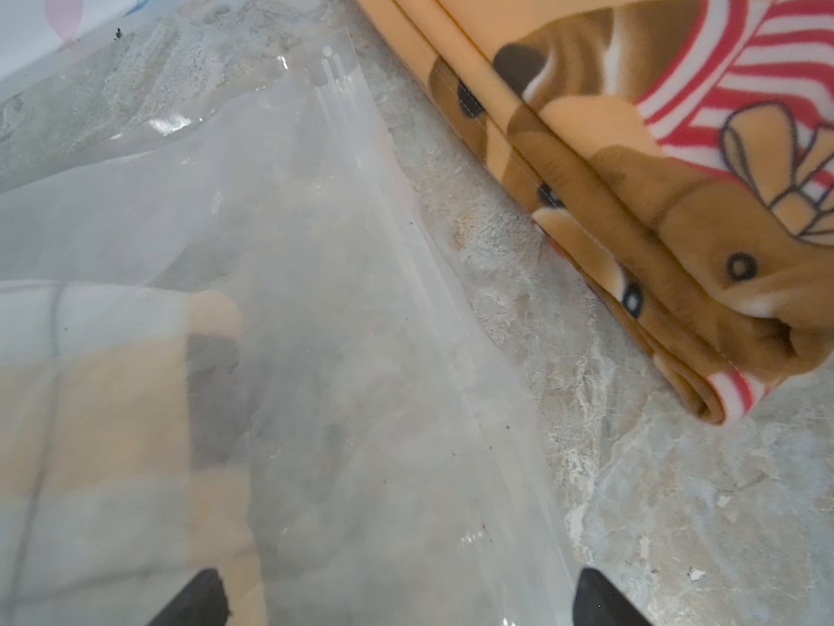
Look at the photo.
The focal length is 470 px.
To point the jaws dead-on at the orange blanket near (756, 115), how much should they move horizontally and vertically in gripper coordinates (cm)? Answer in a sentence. Move the gripper 22 centimeters to the right and 6 centimeters up.
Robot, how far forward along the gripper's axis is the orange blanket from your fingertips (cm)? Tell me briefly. 24 centimeters.
